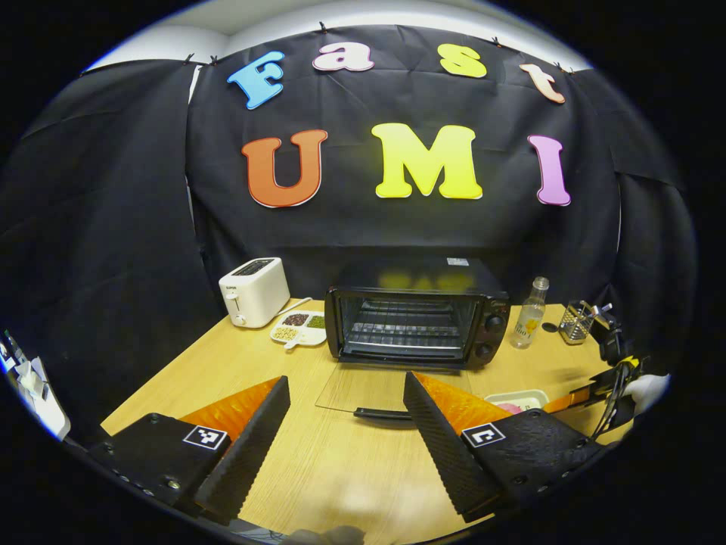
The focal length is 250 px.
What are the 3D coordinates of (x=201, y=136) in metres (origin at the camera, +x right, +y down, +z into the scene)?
(-0.582, -0.579, 0.605)

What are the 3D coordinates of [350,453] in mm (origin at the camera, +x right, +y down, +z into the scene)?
(-12, 299, 260)

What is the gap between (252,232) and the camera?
0.76 m

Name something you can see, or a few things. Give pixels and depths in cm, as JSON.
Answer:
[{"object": "toaster", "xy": [255, 291], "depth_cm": 54.2}, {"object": "round wooden table", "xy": [230, 370], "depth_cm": 42.3}, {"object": "electric oven", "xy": [417, 312], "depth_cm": 56.7}]

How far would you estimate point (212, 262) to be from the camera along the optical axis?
792 mm

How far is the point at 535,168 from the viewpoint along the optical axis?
1.917 ft

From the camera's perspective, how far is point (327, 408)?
35.3 centimetres

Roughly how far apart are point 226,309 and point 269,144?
0.75m

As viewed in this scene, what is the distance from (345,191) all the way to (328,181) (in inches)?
2.54

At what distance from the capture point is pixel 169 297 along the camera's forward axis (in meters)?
0.62

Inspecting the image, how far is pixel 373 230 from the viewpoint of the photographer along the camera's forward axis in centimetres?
72.1

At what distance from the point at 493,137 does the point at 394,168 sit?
375mm

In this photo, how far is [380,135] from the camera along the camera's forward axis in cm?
64.0

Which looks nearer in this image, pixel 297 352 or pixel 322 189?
pixel 297 352

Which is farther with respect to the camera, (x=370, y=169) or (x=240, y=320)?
(x=370, y=169)

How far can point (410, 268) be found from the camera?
19.78 inches

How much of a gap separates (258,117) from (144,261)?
0.67m

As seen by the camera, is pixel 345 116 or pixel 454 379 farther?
pixel 345 116
